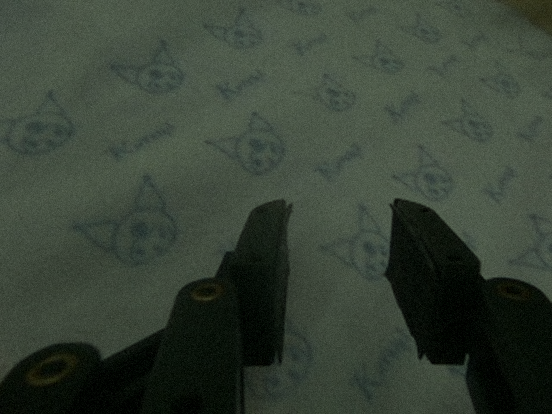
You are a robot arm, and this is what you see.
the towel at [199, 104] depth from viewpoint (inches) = 6.7
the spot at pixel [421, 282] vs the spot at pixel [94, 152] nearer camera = spot at pixel [421, 282]
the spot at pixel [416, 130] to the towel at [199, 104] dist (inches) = 4.3
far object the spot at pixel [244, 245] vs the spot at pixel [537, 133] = spot at pixel [537, 133]
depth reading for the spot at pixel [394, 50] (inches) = 8.7
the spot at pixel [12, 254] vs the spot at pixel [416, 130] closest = spot at pixel [12, 254]
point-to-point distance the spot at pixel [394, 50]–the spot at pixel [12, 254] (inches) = 8.4
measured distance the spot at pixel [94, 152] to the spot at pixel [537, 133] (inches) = 9.1
